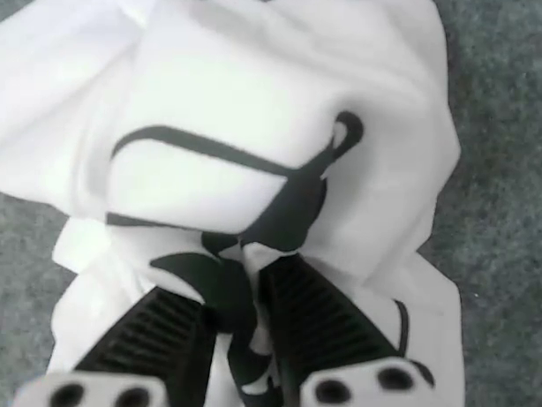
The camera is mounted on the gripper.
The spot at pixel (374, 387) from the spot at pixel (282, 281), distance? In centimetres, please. 4.4 cm
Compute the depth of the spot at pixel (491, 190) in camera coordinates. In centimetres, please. 13.0 cm
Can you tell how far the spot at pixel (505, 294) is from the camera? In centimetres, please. 13.5 cm
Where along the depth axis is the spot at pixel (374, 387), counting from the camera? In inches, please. 2.9 in
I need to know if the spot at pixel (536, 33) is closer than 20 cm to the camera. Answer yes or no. yes
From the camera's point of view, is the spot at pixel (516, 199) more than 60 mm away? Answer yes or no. yes
